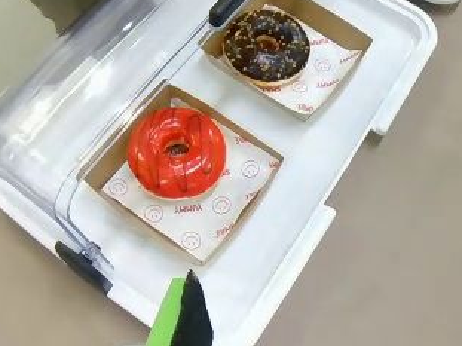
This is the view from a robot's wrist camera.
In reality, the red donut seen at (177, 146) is 9.0 cm wide.
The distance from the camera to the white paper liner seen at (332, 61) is 59.3 cm.
